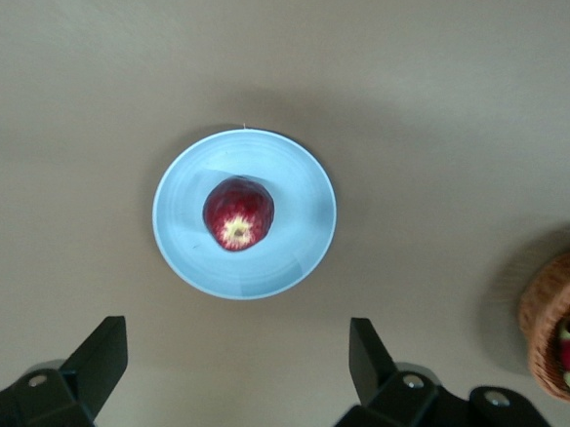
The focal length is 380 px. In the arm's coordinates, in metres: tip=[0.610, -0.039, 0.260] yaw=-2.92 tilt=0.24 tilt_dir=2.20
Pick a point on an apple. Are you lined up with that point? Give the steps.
Apple: at (239, 212)
Where the gripper would land: (230, 204)
Error right in the image ≈ 0.009 m
Error up in the image ≈ -0.006 m
Image right, in the arm's axes = (cos(yaw), sin(yaw)) = (cos(-2.92), sin(-2.92)) = (-0.976, -0.220)
Image up, in the arm's axes = (-sin(yaw), cos(yaw)) = (0.220, -0.976)
Move = error right × image right + error up × image up = 0.009 × (-0.976, -0.220) + (-0.006) × (0.220, -0.976) = (-0.010, 0.004) m
New position = tip + move = (0.610, -0.039) + (-0.010, 0.004) = (0.600, -0.035) m
Length of the move = √((-0.010)² + 0.004²) = 0.011 m
Lined up (within 0.02 m)? 0.011 < 0.02, so yes
